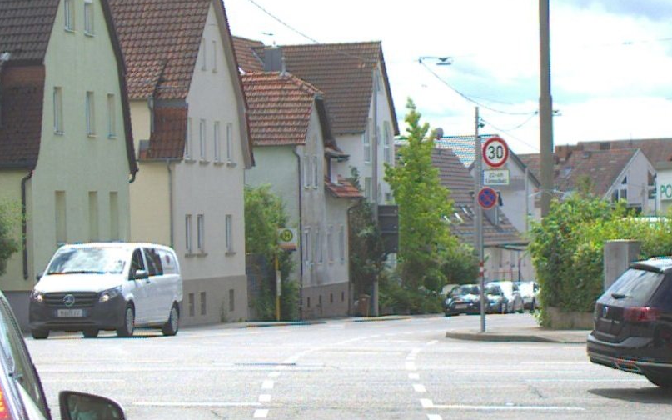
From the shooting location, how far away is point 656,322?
29615 millimetres

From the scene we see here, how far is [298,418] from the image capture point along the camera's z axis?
26.4 meters

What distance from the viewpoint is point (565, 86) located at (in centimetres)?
6002

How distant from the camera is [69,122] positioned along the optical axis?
77.8 meters

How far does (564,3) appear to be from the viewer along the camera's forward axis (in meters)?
60.1

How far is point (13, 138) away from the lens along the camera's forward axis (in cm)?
7683

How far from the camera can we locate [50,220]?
251ft

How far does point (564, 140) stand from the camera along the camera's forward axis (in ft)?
197

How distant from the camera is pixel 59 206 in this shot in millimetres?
76628
